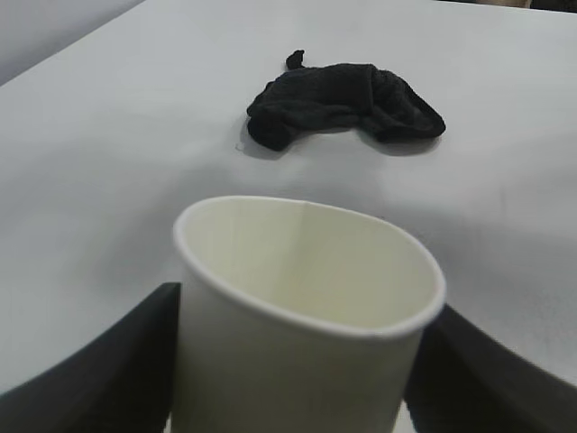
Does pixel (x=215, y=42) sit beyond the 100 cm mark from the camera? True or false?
false
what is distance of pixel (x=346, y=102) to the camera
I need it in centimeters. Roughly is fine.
33 cm
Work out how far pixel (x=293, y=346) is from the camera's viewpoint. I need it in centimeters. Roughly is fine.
8 cm
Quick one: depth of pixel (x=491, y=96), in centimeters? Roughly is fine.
40 cm
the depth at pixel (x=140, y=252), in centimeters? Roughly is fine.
25 cm
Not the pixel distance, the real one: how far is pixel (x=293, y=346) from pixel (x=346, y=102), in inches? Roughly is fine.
11 in
